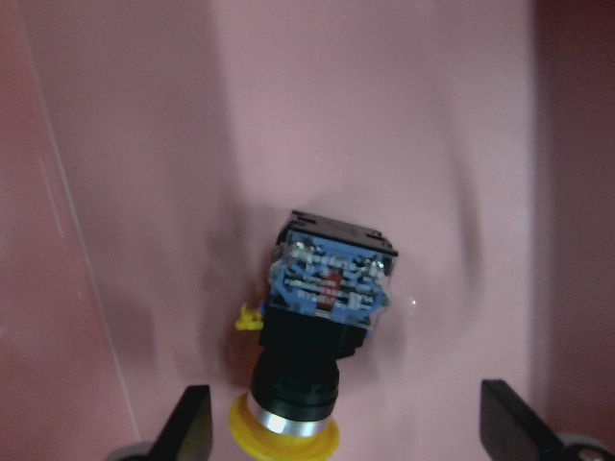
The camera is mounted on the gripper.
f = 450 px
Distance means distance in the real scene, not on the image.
direct distance the spot at pixel (x=596, y=447)–the spot at pixel (x=600, y=376): 4 inches.
the spot at pixel (x=169, y=73) / the spot at pixel (x=76, y=441) distance: 5 inches.
the spot at pixel (x=169, y=73) distance from viewpoint: 6 inches.
lens-to-spot at pixel (x=392, y=168) distance: 6 inches.
the spot at pixel (x=20, y=155) depth value: 5 inches.
viewer distance to the spot at pixel (x=76, y=441): 6 inches.
